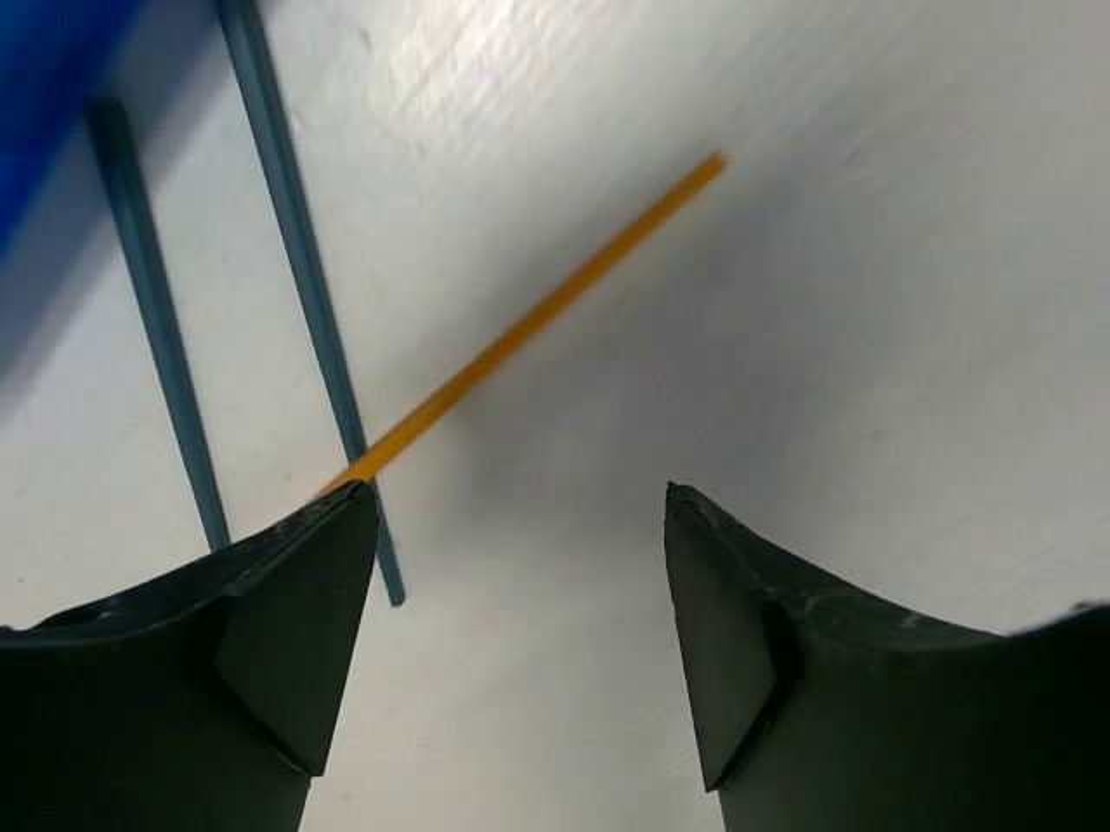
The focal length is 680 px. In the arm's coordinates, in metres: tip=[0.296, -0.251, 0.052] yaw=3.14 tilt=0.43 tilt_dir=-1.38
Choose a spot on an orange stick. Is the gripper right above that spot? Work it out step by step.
Orange stick: pixel (540, 319)
Where the gripper would land: (537, 412)
Error right in the image: about 0.001 m
Error up in the image: about 0.026 m
Image right, in the arm's axes = (cos(yaw), sin(yaw)) = (cos(3.14), sin(3.14)) = (-1.000, 0.002)
Image up, in the arm's axes = (-sin(yaw), cos(yaw)) = (-0.002, -1.000)
Move = error right * image right + error up * image up = 0.001 * (-1.000, 0.002) + 0.026 * (-0.002, -1.000) = (-0.001, -0.026) m
New position = tip + move = (0.296, -0.251) + (-0.001, -0.026) = (0.295, -0.277) m
Distance to move = sqrt((-0.001)^2 + (-0.026)^2) = 0.026 m
Lined up (within 0.02 m)? 0.026 >= 0.02, so no
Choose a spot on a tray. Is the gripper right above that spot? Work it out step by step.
Tray: pixel (35, 71)
Where the gripper would land: (537, 412)
Error right in the image: about -0.101 m
Error up in the image: about 0.084 m
Image right, in the arm's axes = (cos(yaw), sin(yaw)) = (cos(3.14), sin(3.14)) = (-1.000, 0.002)
Image up, in the arm's axes = (-sin(yaw), cos(yaw)) = (-0.002, -1.000)
Move = error right * image right + error up * image up = -0.101 * (-1.000, 0.002) + 0.084 * (-0.002, -1.000) = (0.101, -0.084) m
New position = tip + move = (0.296, -0.251) + (0.101, -0.084) = (0.397, -0.335) m
Distance to move = sqrt(0.101^2 + (-0.084)^2) = 0.131 m
Lined up (within 0.02 m)? 0.131 >= 0.02, so no
